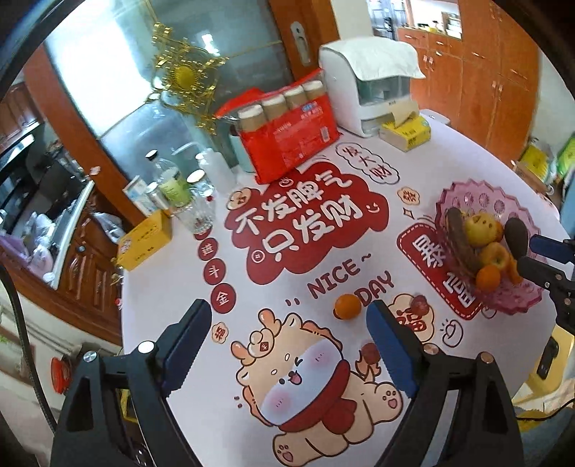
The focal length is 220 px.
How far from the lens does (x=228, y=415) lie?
0.268 meters

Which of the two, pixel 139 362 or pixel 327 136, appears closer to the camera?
pixel 139 362

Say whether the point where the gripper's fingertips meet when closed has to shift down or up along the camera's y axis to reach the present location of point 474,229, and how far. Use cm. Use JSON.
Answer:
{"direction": "up", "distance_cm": 5.9}

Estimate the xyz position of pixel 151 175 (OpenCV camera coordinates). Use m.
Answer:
(-0.413, -0.210, 0.562)

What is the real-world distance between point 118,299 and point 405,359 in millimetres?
1698

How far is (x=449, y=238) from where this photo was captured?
0.284m

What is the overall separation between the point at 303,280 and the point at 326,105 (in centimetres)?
45.3

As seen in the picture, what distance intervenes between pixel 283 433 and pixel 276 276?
10.66 inches

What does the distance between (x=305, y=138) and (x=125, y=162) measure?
526 mm

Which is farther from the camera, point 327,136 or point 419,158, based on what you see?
point 327,136

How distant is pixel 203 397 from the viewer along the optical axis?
0.292 metres

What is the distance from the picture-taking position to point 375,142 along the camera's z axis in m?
0.550

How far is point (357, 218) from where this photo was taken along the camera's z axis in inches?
16.55

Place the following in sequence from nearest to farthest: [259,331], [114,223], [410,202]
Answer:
[259,331]
[410,202]
[114,223]

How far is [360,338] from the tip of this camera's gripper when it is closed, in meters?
0.228

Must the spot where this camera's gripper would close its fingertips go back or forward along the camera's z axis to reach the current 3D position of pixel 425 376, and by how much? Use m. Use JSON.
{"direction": "back", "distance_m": 0.075}

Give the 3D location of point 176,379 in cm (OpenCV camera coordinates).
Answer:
(-4.3, 5.3, 6.6)

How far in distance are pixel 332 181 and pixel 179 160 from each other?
1.331 feet

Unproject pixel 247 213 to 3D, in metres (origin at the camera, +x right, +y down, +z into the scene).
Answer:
(-0.089, -0.071, 0.508)

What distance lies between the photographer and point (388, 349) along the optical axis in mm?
82

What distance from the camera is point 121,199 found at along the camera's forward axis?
1.740 ft

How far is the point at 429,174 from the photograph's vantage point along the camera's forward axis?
0.436 m

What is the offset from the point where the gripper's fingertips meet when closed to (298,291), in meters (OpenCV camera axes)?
(0.021, 0.046, 0.238)

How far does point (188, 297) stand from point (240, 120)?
39.1 cm

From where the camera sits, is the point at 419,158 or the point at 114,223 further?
the point at 114,223

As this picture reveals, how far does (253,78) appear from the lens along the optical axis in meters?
0.503

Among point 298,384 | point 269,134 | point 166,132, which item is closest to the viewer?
point 298,384
